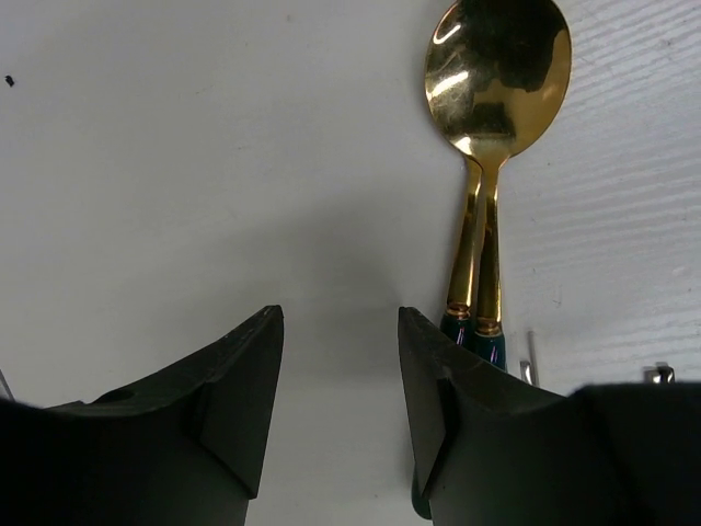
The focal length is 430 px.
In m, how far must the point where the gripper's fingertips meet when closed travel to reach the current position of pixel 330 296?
0.015

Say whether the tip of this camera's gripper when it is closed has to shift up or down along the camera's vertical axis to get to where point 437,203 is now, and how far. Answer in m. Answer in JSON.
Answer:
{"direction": "up", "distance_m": 0.038}

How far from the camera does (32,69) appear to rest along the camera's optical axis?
173 millimetres

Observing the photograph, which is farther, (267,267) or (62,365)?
(62,365)

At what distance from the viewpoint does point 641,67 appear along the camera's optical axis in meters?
0.121

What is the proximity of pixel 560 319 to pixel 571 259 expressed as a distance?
21mm

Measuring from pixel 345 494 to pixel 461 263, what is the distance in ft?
0.372

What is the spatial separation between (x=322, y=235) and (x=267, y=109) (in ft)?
0.160

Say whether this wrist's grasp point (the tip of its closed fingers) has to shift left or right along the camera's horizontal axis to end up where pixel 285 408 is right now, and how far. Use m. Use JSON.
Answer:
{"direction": "left", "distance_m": 0.023}

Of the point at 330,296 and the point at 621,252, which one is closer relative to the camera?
the point at 621,252

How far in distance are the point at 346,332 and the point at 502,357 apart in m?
0.057

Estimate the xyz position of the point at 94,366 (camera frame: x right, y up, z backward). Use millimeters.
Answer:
(-124, -47, -203)

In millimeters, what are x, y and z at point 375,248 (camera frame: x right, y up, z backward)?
(8, 8, -154)

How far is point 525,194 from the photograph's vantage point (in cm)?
13.7

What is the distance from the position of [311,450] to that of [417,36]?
163 mm

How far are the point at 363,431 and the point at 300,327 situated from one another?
50 mm

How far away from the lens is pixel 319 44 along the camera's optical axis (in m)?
0.142

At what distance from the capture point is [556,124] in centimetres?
13.0

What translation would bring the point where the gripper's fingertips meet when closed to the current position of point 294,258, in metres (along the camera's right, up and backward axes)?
(-0.017, 0.020, -0.014)

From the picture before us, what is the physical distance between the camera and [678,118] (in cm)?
12.2

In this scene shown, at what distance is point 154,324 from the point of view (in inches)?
7.38

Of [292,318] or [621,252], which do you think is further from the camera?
[292,318]

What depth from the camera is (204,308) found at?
0.179m

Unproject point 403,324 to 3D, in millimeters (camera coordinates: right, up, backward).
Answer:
(15, -17, -130)

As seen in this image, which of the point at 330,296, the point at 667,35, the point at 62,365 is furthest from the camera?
the point at 62,365

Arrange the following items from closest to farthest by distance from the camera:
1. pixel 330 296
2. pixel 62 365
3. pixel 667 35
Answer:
pixel 667 35
pixel 330 296
pixel 62 365

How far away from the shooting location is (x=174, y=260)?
0.177 meters
